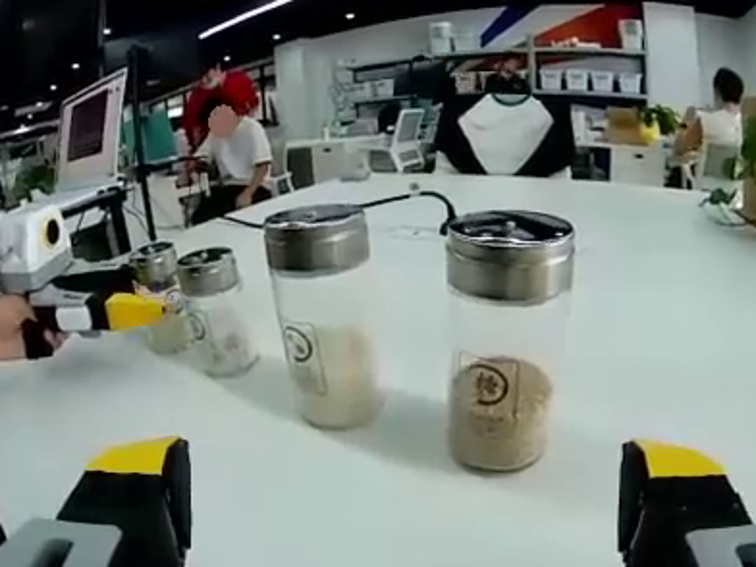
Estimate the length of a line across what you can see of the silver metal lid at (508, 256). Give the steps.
Physical span ≈ 4.8 cm
Opposite edges: (448, 256), (571, 256)
Span in the image = 571 − 448 = 123 px
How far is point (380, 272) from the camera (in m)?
0.455
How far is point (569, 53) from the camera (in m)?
4.212
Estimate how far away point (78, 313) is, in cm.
24.1
